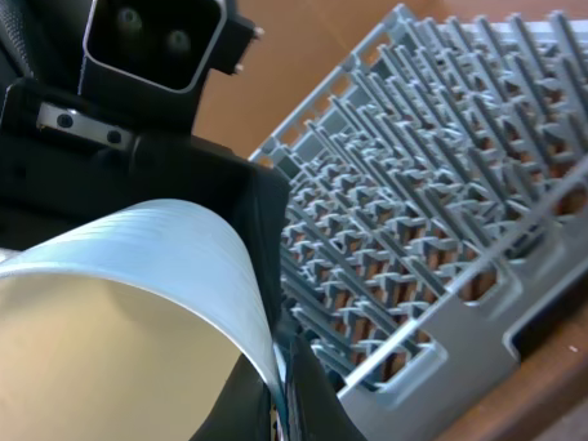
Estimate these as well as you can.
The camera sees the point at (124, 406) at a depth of 4.7 inches.
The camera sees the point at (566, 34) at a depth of 16.6 inches.
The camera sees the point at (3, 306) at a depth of 3.8 inches.
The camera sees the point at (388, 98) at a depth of 24.7 inches.
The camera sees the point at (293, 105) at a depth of 32.0 inches.
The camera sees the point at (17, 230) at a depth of 5.8 inches.
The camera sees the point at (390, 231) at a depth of 19.2 inches.
